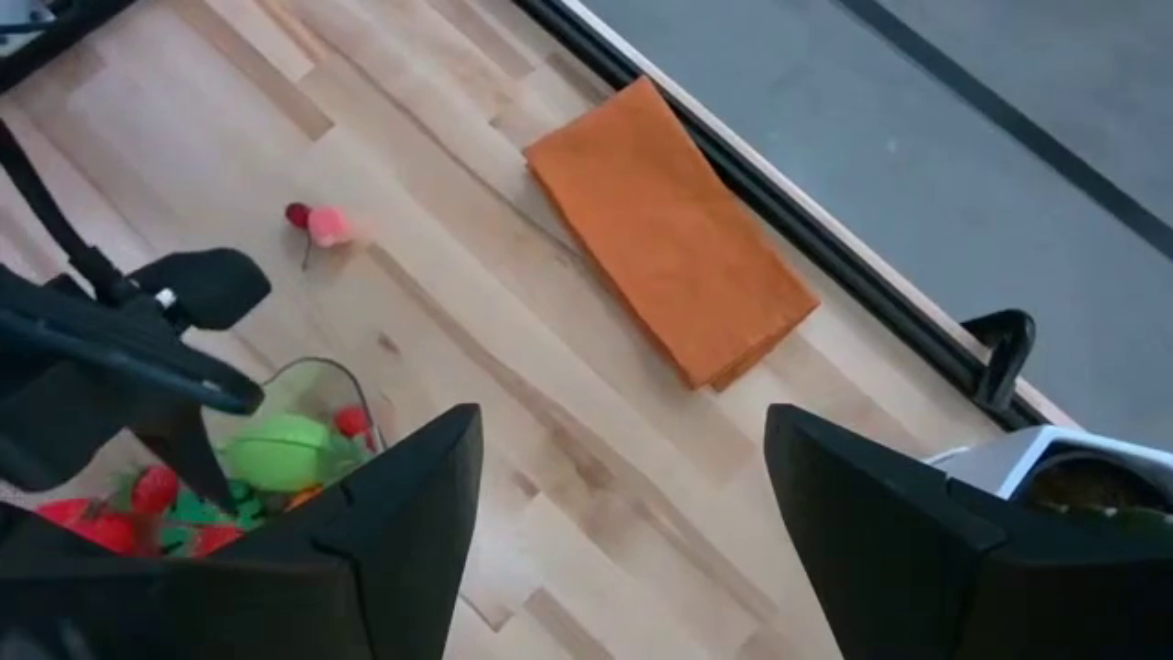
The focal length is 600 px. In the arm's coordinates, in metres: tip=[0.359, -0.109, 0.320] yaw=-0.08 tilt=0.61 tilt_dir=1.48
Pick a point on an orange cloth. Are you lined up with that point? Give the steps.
Orange cloth: at (669, 228)
Going straight down, the gripper lands at: (596, 469)
Offset right in the image ≈ 0.057 m
Offset up in the image ≈ 0.183 m
Image right, in the arm's axes = (cos(yaw), sin(yaw)) = (cos(-0.08), sin(-0.08)) = (0.997, -0.080)
Image up, in the arm's axes = (-sin(yaw), cos(yaw)) = (0.080, 0.997)
Move = offset right * image right + offset up * image up = 0.057 * (0.997, -0.080) + 0.183 * (0.080, 0.997) = (0.071, 0.178) m
Target = tip + move = (0.359, -0.109) + (0.071, 0.178) = (0.430, 0.069) m
Distance to move = sqrt(0.071^2 + 0.178^2) = 0.192 m
Lined up (within 0.02 m)? 0.192 >= 0.02, so no
